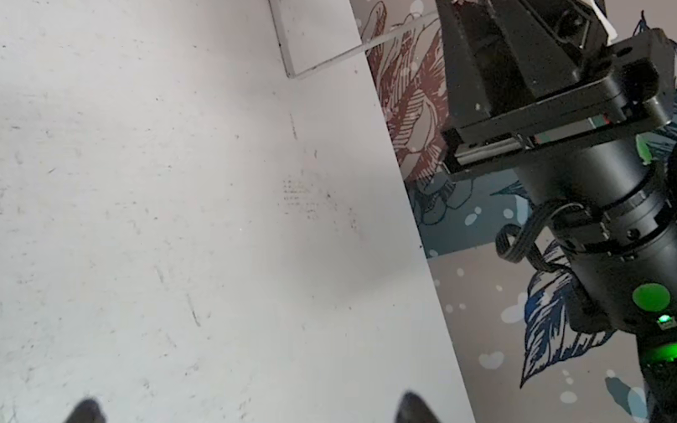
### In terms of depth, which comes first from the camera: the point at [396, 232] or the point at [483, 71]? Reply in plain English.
That would be the point at [483, 71].

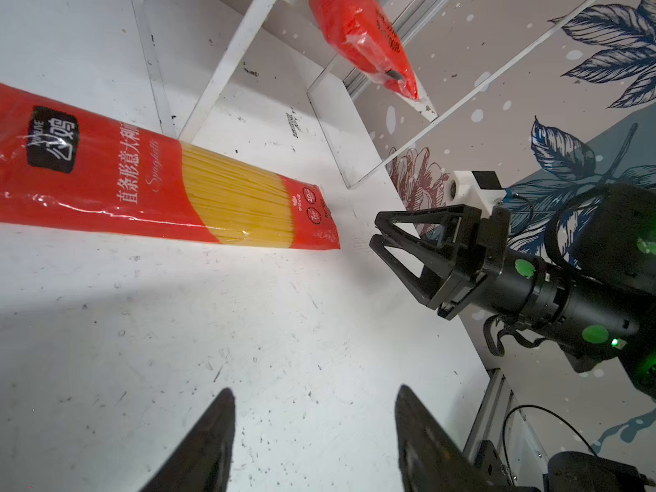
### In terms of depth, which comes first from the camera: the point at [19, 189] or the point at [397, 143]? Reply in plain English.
That would be the point at [19, 189].

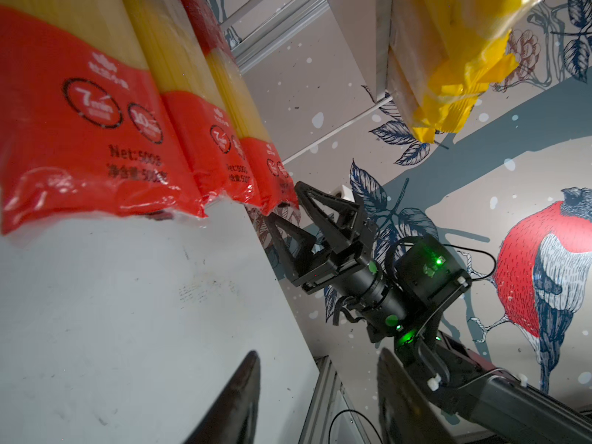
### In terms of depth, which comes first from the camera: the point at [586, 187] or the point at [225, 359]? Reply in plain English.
That would be the point at [225, 359].

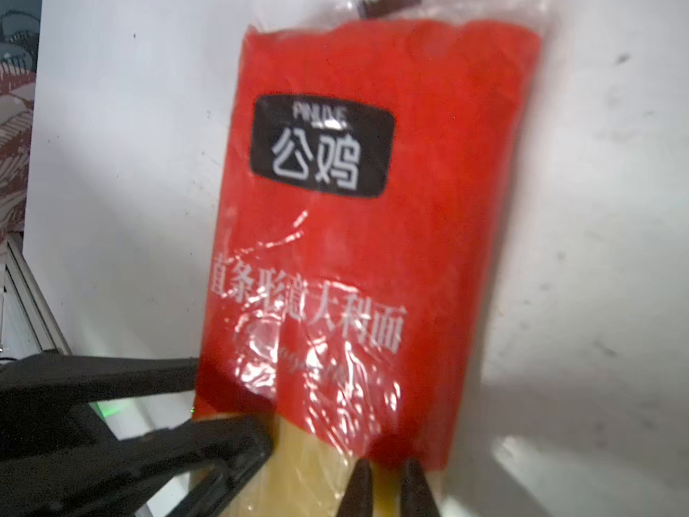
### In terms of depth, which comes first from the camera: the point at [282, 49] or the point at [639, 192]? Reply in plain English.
That would be the point at [639, 192].

